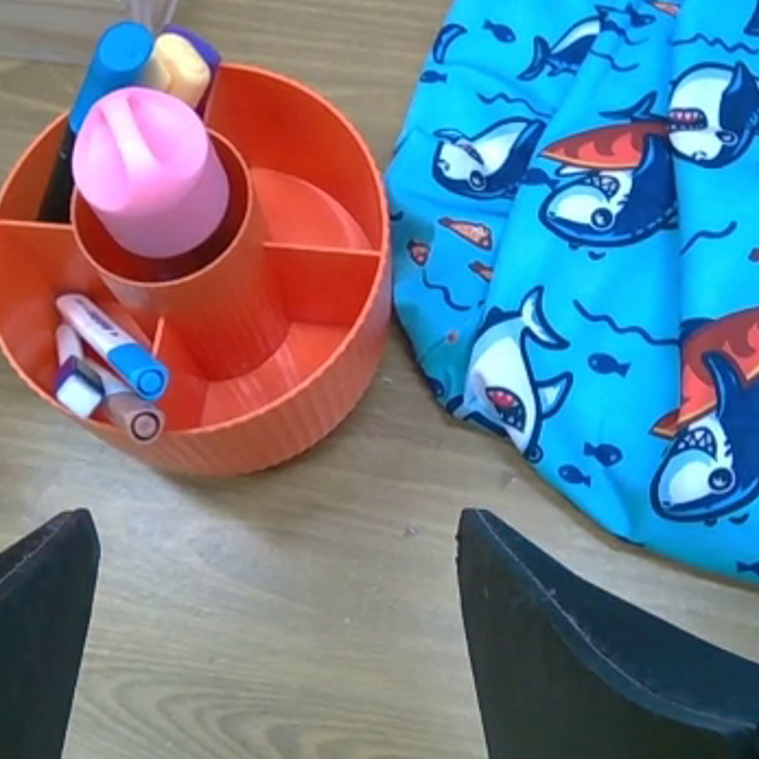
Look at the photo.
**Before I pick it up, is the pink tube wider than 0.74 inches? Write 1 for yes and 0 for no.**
1

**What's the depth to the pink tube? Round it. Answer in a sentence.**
It's roughly 10 inches from the lens.

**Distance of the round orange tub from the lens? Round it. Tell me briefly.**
About 12 inches from the camera.

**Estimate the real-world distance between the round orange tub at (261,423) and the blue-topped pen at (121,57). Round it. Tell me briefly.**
Somewhere around 5 inches.

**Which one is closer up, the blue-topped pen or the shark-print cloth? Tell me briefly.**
The blue-topped pen, by the look of it.

